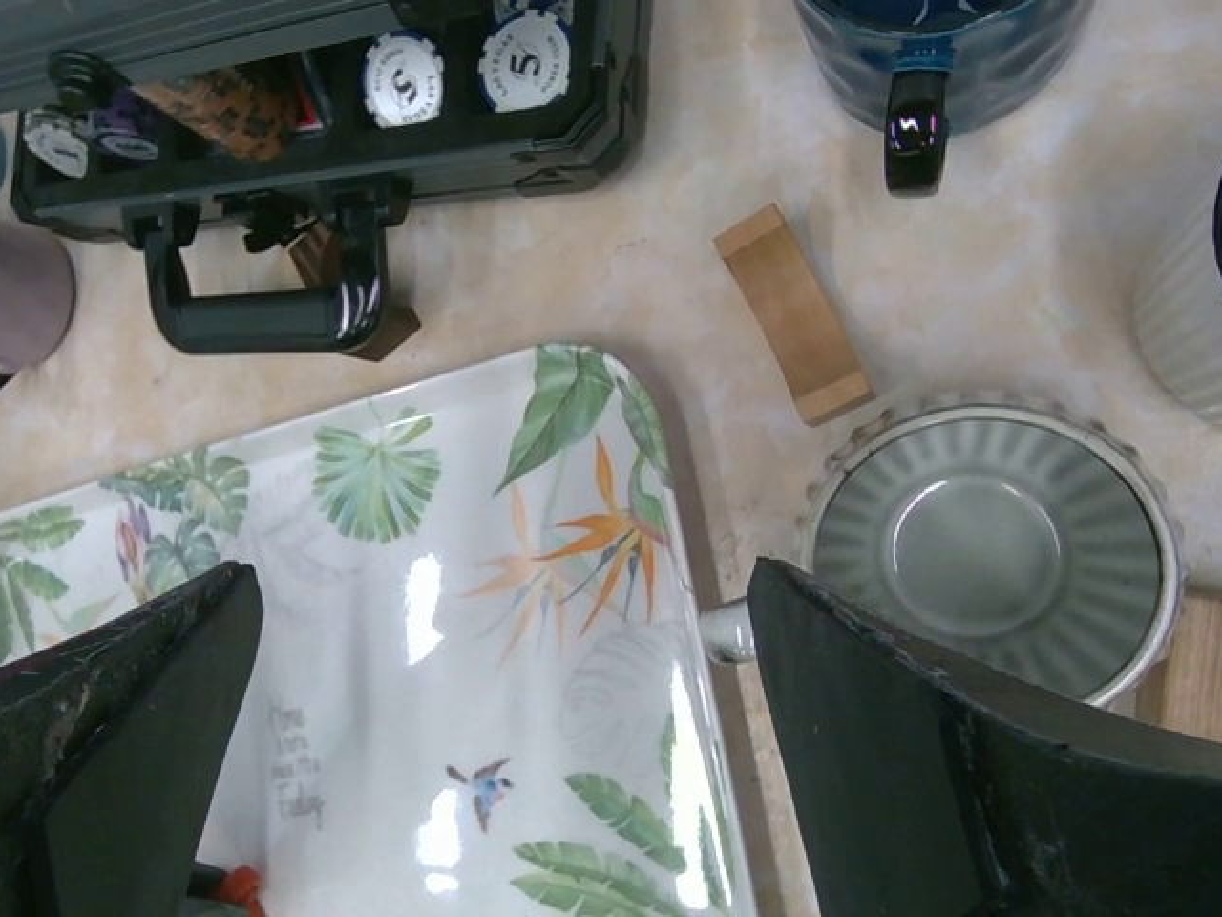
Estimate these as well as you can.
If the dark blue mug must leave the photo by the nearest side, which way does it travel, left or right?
right
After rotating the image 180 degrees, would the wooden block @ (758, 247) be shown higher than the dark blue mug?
yes
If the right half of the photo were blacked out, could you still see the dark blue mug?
no
